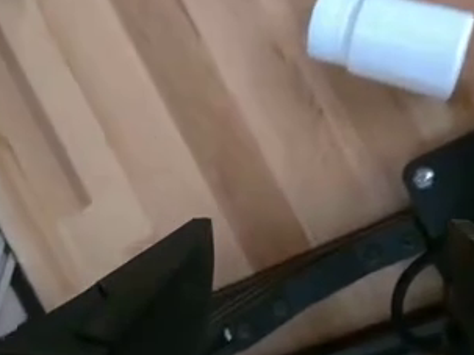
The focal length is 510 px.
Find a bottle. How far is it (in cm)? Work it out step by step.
Position in the image: (396, 38)
Edge pixels: (311, 15), (463, 58)
Apparent size = √((463 − 311)² + (58 − 15)²) = 158 px
Physical size ≈ 7.1 cm
Depth = focal length × physical size ÷ apparent size = 510 × 7.1 ÷ 158 = 22.9 cm
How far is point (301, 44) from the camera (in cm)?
28.3
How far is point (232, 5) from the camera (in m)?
0.29
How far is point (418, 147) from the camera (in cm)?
26.9
